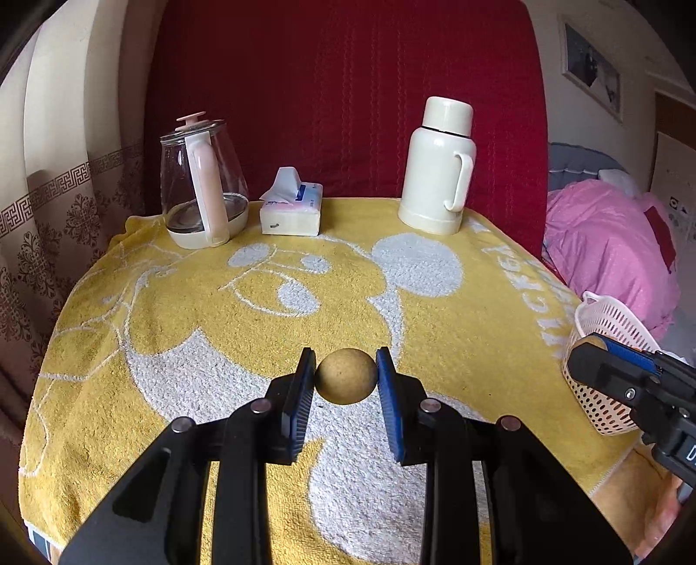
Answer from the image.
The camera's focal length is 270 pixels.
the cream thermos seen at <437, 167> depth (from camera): 39 centimetres
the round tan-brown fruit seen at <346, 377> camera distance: 11 centimetres
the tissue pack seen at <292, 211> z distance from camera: 39 centimetres
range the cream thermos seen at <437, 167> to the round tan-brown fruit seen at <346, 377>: 39 centimetres
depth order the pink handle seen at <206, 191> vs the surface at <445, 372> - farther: the pink handle seen at <206, 191>
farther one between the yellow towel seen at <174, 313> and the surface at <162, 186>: the surface at <162, 186>
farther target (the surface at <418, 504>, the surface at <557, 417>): the surface at <557, 417>
